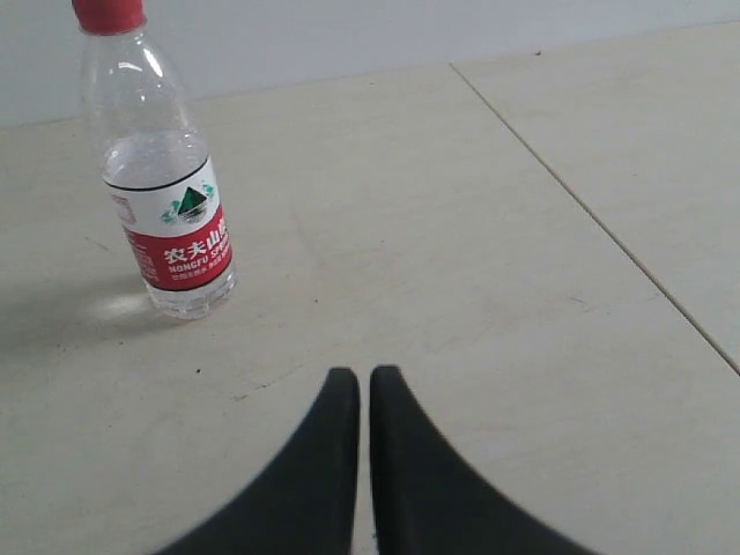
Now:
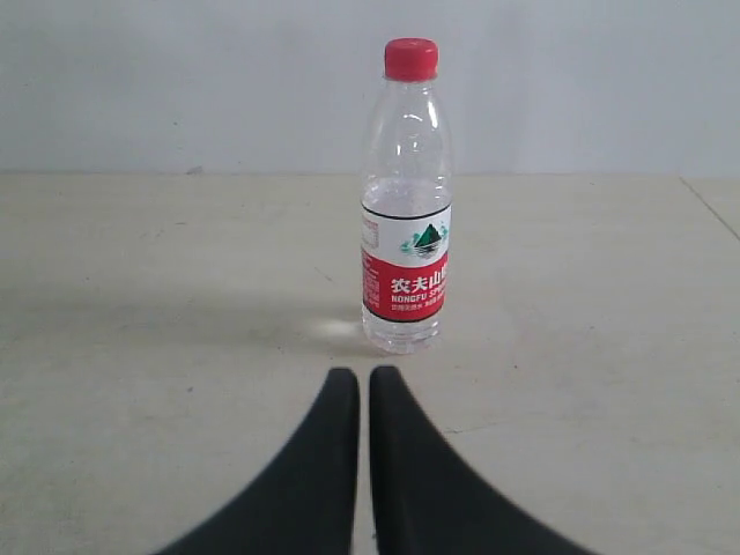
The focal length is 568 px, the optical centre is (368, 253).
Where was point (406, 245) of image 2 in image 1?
[167, 215]
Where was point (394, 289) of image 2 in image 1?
[170, 260]
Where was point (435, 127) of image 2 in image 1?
[160, 76]
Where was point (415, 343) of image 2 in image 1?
[213, 303]
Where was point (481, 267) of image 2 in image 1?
[271, 199]
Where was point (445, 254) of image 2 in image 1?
[218, 211]
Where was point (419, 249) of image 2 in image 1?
[184, 215]
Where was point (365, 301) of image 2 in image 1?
[144, 275]
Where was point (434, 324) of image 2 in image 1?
[228, 277]
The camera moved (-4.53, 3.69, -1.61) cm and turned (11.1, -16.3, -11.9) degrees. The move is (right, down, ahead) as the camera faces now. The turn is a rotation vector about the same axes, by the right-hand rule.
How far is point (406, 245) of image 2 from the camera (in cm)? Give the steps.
In image 1: (167, 215)
Lens distortion: small
Without the rotation = (167, 215) rotated by (-11.1, 16.3, 11.9) degrees = (336, 302)
Parallax in x = 336 − 406 = -70 px
Pixels from centre = 336 − 368 = -32 px
Depth = (focal length × move right − pixels from centre × move ahead) / parallax = (568 × (-4.53) − (-32) × (-1.61)) / (-70) = (-2573.04 − 51.52) / (-70) = -2624.56 / (-70) = 37.5 cm
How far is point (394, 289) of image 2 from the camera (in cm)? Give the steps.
In image 1: (170, 260)
Lens distortion: small
Without the rotation = (170, 260) rotated by (-11.1, 16.3, 11.9) degrees = (328, 345)
Parallax in x = 328 − 394 = -66 px
Pixels from centre = 328 − 368 = -40 px
Depth = (focal length × move right − pixels from centre × move ahead) / parallax = (568 × (-4.53) − (-40) × (-1.61)) / (-66) = (-2573.04 − 64.4) / (-66) = -2637.44 / (-66) = 40.0 cm
